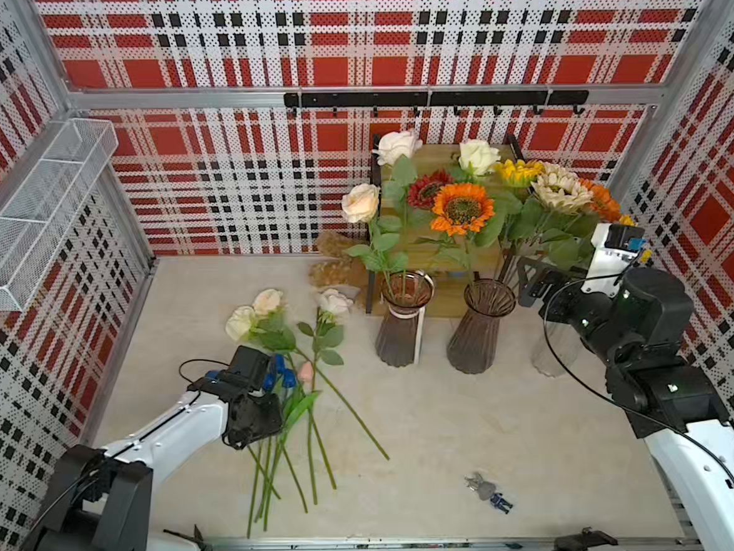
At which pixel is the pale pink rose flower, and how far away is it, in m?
(398, 148), 0.796 m
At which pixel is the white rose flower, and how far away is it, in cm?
(478, 157), 80.1 cm
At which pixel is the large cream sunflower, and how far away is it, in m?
(558, 185), 0.754 m
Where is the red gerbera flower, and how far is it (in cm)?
(421, 190), 79.2 cm
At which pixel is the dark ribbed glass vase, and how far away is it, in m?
(474, 340), 0.935 m
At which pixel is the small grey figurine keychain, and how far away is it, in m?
(486, 490), 0.835 m
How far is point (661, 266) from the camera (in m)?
0.968
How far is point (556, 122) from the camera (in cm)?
98.6
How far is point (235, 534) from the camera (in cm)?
80.8
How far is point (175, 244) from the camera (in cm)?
126.7
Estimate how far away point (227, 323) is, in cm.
106.9
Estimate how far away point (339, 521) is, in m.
0.822
